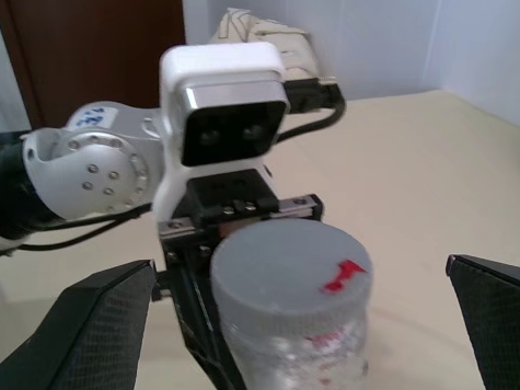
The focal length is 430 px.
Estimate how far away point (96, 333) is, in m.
0.070
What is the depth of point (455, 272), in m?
0.102
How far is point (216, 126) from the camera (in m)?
0.166
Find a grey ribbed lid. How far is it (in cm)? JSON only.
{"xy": [275, 270], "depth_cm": 12.6}
